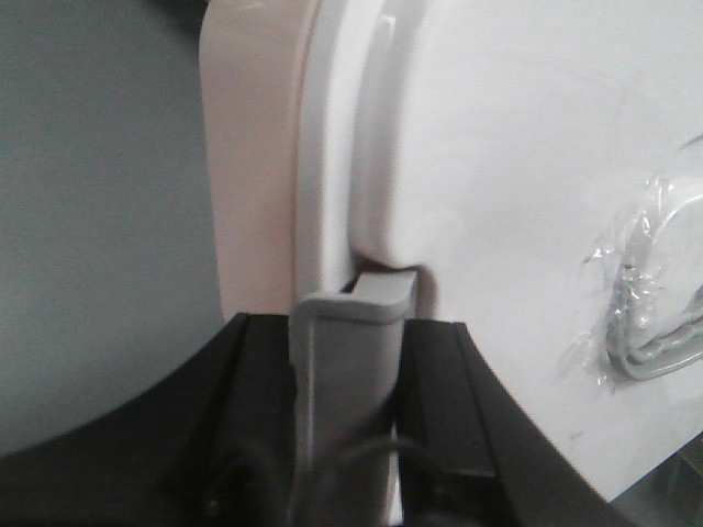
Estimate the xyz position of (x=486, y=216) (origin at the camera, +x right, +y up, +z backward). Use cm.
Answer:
(3.7, 0.6, -13.5)

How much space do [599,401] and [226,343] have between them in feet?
0.603

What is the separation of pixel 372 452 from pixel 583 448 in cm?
16.8

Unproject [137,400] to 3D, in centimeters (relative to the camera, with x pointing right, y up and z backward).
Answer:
(-2.9, -2.3, -7.8)

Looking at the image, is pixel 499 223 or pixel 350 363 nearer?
pixel 350 363

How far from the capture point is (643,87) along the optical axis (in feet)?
0.488

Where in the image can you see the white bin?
(493, 165)

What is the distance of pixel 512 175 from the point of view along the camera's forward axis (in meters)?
0.134

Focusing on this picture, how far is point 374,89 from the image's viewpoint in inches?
4.02

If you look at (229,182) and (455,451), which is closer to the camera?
(455,451)

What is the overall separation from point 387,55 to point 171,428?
0.072 m

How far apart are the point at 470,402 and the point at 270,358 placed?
3.4 centimetres

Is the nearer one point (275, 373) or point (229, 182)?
point (275, 373)

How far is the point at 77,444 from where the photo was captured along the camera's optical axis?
0.212 ft

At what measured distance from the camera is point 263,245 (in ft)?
0.413

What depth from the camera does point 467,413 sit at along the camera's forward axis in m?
0.079

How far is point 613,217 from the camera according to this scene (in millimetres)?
171

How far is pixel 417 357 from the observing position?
93 mm
